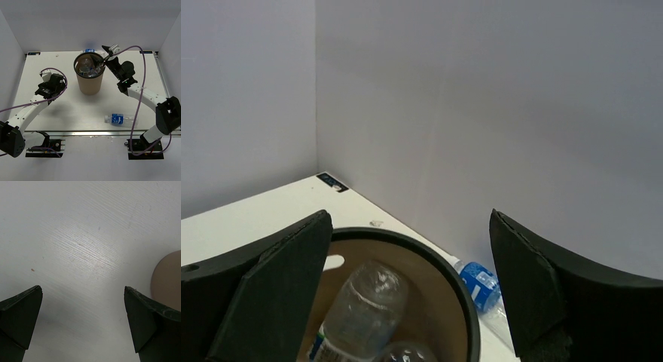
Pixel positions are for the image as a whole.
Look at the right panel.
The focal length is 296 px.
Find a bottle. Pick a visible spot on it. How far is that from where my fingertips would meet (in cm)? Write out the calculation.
Where the fingertips would meet: pixel (409, 218), depth: about 14.9 cm
Bottle: pixel (365, 305), depth: about 27.9 cm
Forward = object depth - fingertip depth = 27.9 - 14.9 = 13.0 cm
Right of the fingertips: about -4.7 cm
Down from the fingertips: about 9.8 cm
Distance = sqrt(forward^2 + right^2 + down^2) = sqrt(13.0^2 + (-4.7)^2 + 9.8^2) = 16.9 cm
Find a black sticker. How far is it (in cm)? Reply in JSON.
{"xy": [332, 182], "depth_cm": 82.6}
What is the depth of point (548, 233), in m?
0.498
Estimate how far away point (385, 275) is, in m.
0.293
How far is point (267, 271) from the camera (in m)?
0.088
